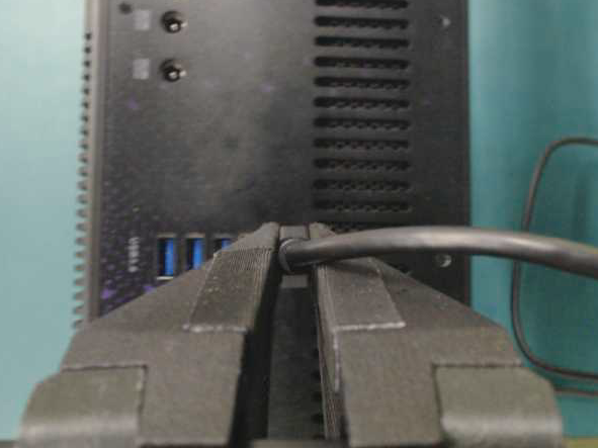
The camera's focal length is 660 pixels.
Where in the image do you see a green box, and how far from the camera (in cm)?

Not in view.

